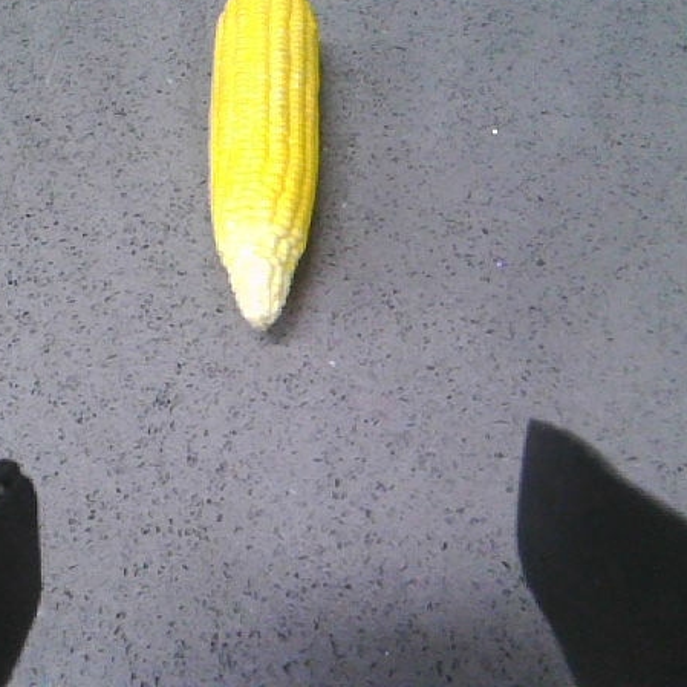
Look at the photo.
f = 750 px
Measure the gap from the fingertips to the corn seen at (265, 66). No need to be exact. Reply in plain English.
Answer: The distance from the fingertips to the corn is 250 mm.
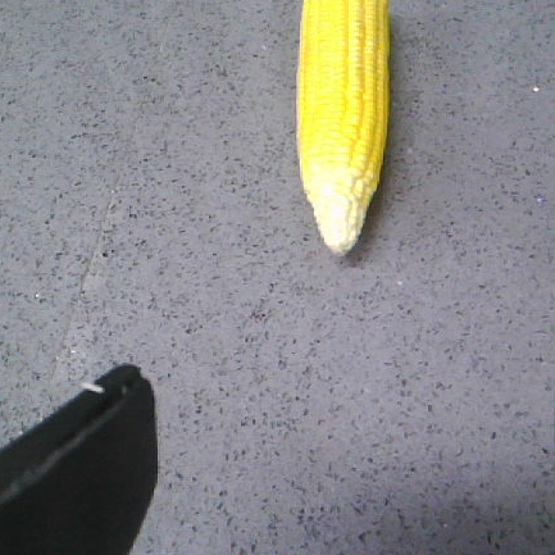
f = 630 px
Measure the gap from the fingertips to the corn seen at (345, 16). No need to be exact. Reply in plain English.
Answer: The distance from the fingertips to the corn is 263 mm.
